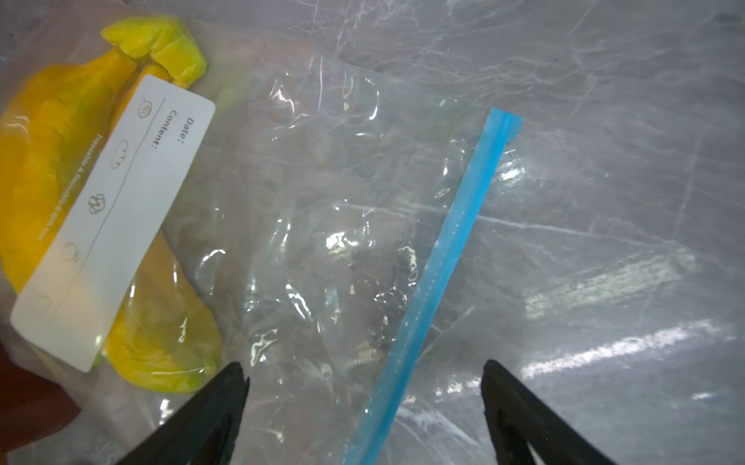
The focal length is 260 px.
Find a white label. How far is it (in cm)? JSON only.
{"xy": [66, 307], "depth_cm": 13.5}
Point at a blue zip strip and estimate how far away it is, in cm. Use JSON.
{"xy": [503, 123], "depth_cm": 12.7}
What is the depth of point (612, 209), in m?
0.113
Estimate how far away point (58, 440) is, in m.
0.236
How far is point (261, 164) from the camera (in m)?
0.172
